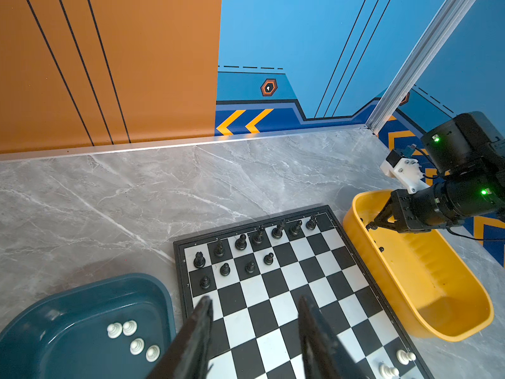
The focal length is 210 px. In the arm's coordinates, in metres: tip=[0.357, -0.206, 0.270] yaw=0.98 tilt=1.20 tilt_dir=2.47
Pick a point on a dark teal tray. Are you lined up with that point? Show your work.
Dark teal tray: pixel (54, 342)
Going straight down, the gripper lands at: (212, 362)
Gap right in the image ≈ -0.191 m
Gap up in the image ≈ 0.016 m
Image right, in the arm's axes = (cos(yaw), sin(yaw)) = (cos(0.98), sin(0.98)) = (0.557, 0.830)
Image up, in the arm's axes = (-sin(yaw), cos(yaw)) = (-0.830, 0.557)
Move = gap right × image right + gap up × image up = -0.191 × (0.557, 0.830) + 0.016 × (-0.830, 0.557) = (-0.120, -0.150) m
Goal = tip + move = (0.357, -0.206) + (-0.120, -0.150) = (0.237, -0.356) m
Length of the move = √((-0.120)² + (-0.150)²) = 0.192 m
Lined up (within 0.02 m)? 0.192 ≥ 0.02, so no
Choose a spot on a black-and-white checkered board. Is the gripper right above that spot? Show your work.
Black-and-white checkered board: pixel (256, 349)
Going straight down, the gripper lands at: (212, 362)
Gap right in the image ≈ 0.053 m
Gap up in the image ≈ 0.012 m
Image right, in the arm's axes = (cos(yaw), sin(yaw)) = (cos(0.98), sin(0.98)) = (0.557, 0.830)
Image up, in the arm's axes = (-sin(yaw), cos(yaw)) = (-0.830, 0.557)
Move = gap right × image right + gap up × image up = 0.053 × (0.557, 0.830) + 0.012 × (-0.830, 0.557) = (0.020, 0.051) m
Goal = tip + move = (0.357, -0.206) + (0.020, 0.051) = (0.377, -0.155) m
Length of the move = √(0.020² + 0.051²) = 0.055 m
Lined up (within 0.02 m)? 0.055 ≥ 0.02, so no
